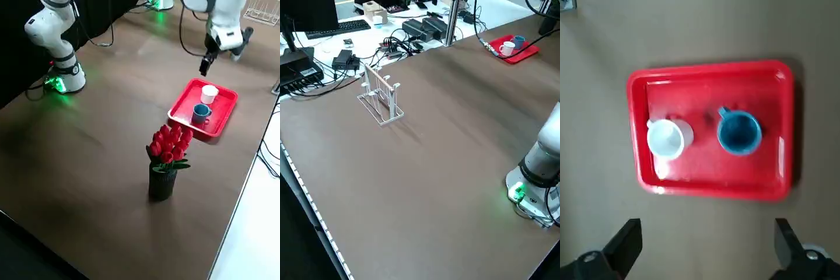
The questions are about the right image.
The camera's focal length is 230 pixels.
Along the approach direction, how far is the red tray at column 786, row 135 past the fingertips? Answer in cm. 26.4
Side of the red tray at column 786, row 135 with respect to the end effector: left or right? right
